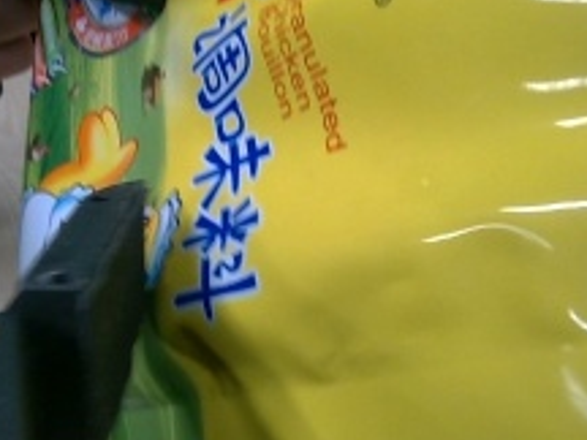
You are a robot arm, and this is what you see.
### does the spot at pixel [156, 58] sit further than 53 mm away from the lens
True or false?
true

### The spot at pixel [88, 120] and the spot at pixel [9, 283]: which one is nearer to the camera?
the spot at pixel [88, 120]

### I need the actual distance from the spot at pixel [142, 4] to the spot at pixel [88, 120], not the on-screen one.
35 mm

